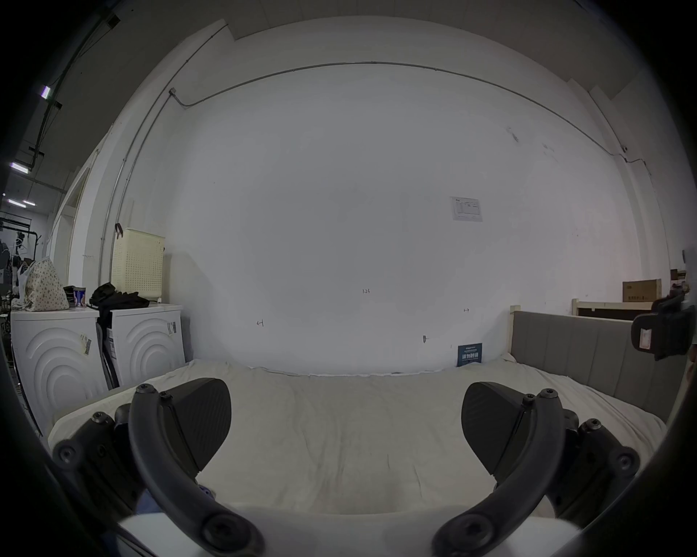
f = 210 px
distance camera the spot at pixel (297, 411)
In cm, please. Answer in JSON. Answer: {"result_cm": 64.9}
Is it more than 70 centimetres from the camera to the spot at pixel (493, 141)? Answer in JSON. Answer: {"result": true}
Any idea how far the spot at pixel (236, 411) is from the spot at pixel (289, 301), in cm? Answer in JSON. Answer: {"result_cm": 68.8}
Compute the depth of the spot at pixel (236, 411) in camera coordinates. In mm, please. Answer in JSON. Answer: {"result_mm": 582}
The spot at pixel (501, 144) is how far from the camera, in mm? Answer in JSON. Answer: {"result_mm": 1149}
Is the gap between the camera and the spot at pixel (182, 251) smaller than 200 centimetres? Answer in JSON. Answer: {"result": true}
